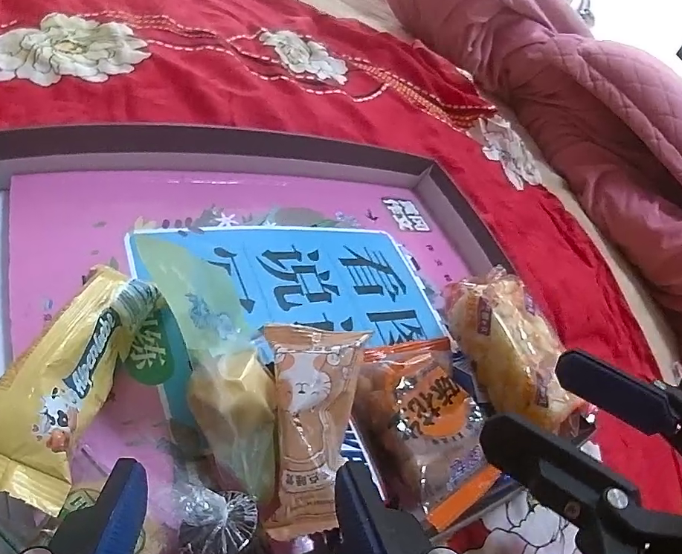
Quick one: depth of the surface at (x=591, y=210)? A rough figure will do. 62 cm.
So how far away from us is the surface at (x=508, y=371) in this picture? A rough figure will do. It's about 20 cm away.
From this vantage point, how far off is the surface at (x=251, y=50)? A rough figure will do. Looks like 38 cm.
Pick the farther one: the surface at (x=614, y=496) or the surface at (x=70, y=17). The surface at (x=70, y=17).
